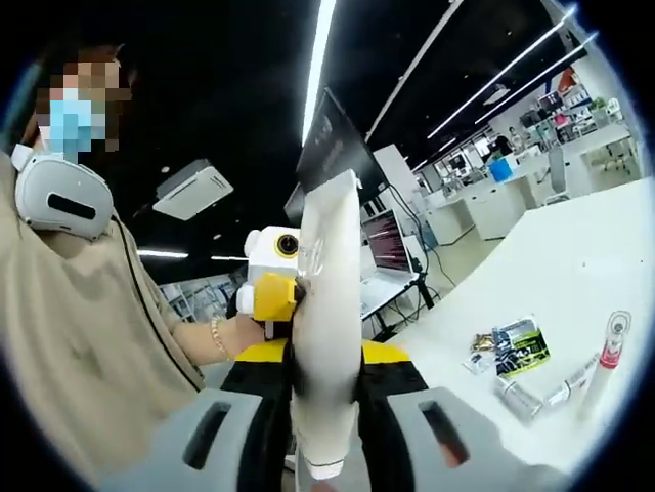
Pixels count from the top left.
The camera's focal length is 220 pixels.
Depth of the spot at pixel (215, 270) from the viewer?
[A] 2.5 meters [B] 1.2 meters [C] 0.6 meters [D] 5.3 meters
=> D
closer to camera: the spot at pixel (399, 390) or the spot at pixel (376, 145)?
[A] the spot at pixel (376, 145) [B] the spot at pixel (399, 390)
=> B
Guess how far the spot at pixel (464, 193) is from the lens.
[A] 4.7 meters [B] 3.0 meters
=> B
